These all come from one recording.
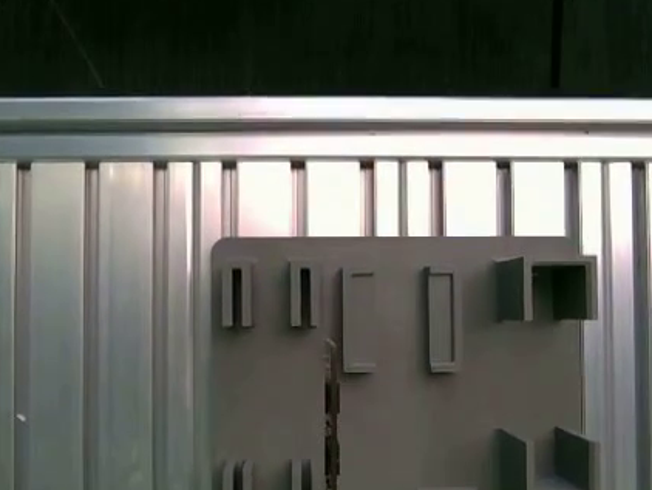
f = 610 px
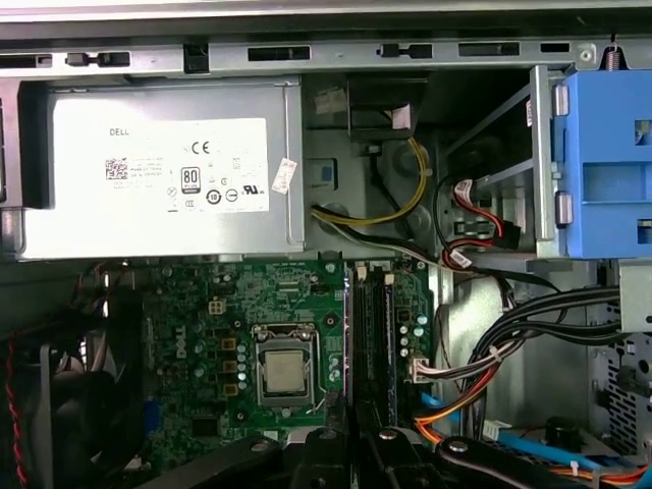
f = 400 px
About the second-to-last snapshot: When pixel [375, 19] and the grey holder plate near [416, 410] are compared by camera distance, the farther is pixel [375, 19].
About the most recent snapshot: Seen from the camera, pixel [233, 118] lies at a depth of 0.184 metres.
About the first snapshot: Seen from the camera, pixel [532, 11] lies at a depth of 1.218 metres.
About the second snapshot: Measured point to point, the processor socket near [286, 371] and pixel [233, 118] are 0.208 metres apart.
